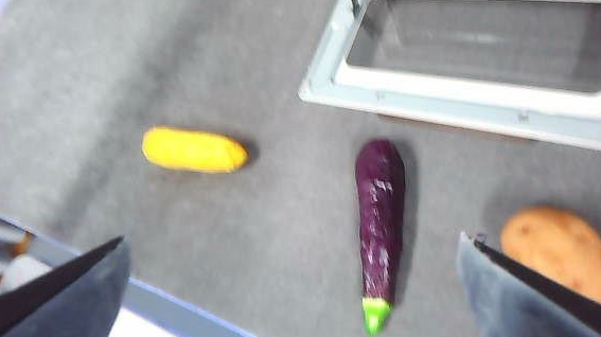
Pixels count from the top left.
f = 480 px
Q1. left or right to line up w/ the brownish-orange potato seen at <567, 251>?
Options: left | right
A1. right

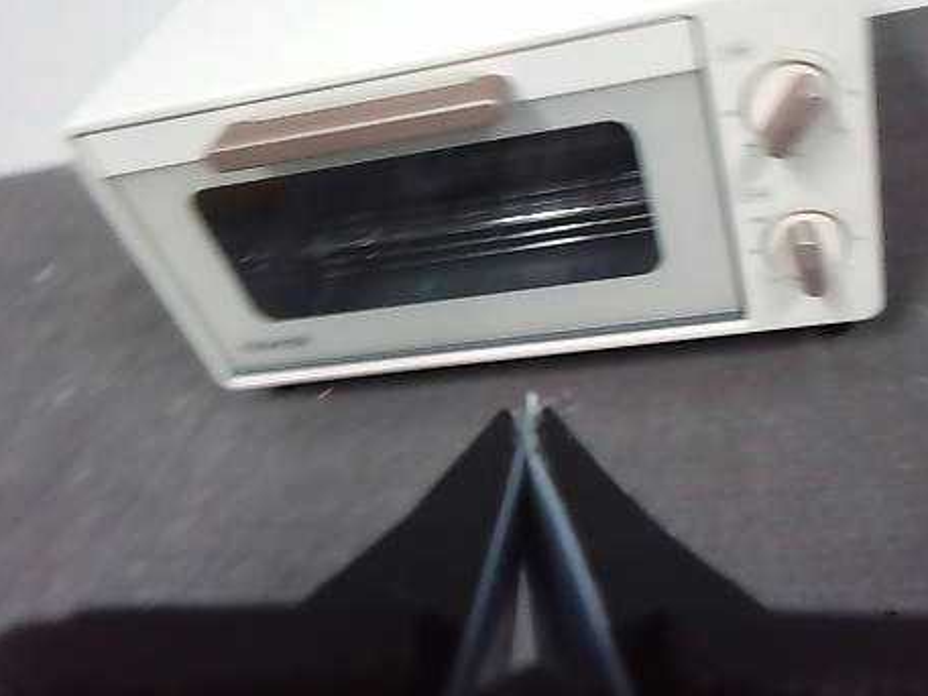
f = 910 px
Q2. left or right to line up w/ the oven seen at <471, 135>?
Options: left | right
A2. left

